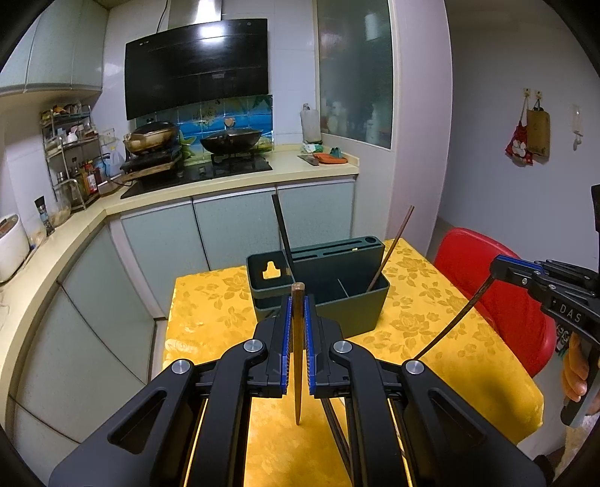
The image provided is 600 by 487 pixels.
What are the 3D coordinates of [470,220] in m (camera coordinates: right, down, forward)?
(1.650, -0.241, 1.747)

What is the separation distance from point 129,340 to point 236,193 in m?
0.850

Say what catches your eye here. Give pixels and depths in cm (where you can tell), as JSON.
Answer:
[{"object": "dark green utensil holder", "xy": [330, 285], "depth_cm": 35.9}, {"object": "brown chopstick", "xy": [297, 360]}]

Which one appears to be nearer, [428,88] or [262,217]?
[428,88]

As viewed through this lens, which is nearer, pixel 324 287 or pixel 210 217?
pixel 324 287

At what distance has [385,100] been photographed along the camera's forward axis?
0.709 metres

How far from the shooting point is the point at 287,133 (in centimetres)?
136.6

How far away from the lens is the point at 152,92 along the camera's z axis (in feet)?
2.839

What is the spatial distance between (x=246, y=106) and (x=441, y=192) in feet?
3.890

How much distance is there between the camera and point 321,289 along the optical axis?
1.180ft

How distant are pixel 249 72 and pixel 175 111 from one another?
50.0cm

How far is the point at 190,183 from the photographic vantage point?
2.888ft

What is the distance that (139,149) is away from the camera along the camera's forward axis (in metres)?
0.834

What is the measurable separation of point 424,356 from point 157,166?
1.143m

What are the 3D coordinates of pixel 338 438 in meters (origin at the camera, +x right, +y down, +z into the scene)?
(0.056, 0.266, 0.231)

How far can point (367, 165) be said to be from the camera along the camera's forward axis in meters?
0.940

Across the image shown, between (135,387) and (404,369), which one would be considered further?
(135,387)

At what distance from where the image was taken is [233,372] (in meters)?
0.061
